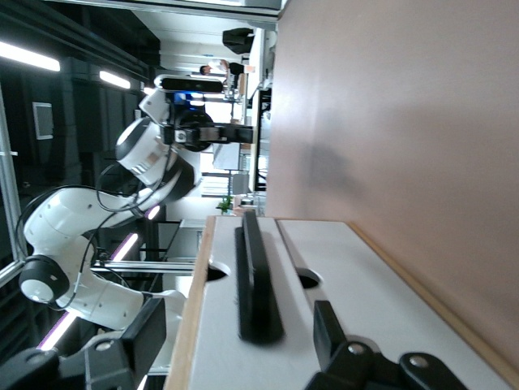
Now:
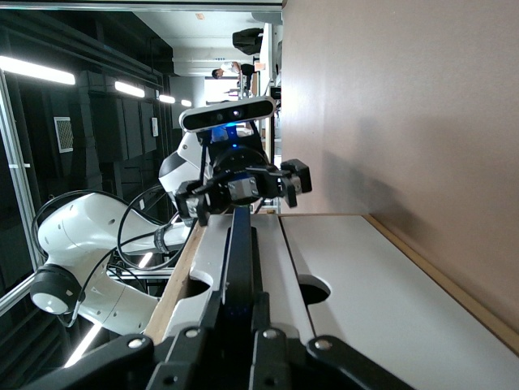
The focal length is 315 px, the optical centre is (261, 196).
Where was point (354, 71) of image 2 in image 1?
[345, 96]
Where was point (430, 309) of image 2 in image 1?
[395, 296]
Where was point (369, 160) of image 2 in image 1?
[353, 175]
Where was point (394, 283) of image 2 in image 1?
[370, 277]
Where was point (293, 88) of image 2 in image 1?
[284, 98]
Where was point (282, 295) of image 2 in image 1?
[287, 281]
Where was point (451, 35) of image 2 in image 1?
[422, 88]
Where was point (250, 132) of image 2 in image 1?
moved
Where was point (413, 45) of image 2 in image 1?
[395, 87]
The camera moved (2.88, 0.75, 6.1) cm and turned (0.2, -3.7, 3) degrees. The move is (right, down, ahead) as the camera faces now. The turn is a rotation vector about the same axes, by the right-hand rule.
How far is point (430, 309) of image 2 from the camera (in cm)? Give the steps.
Match in image 1: (395, 296)
Lens distortion: small
With the camera's turn undone = (395, 296) rotated by (-0.2, 3.7, -3) degrees = (425, 292)
Parallax in y = 292 - 309 = -17 px
Pixels from centre = 292 - 196 = 96 px
Depth = (focal length * move down - pixels from centre * move ahead) / parallax = (315 * 0.75 - 96 * 6.1) / (-17) = (236.25 - 585.6) / (-17) = -349.35 / (-17) = 20.6 cm
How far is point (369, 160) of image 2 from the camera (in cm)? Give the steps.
Match in image 1: (353, 175)
Lens distortion: small
With the camera's turn undone = (353, 175) rotated by (-0.2, 3.7, -3) degrees = (374, 170)
Parallax in y = 170 - 160 = 10 px
Pixels from centre = 170 - 196 = -26 px
Depth = (focal length * move down - pixels from centre * move ahead) / parallax = (315 * 0.75 - (-26) * 6.1) / 10 = (236.25 - (-158.6)) / 10 = 394.85 / 10 = 39.5 cm
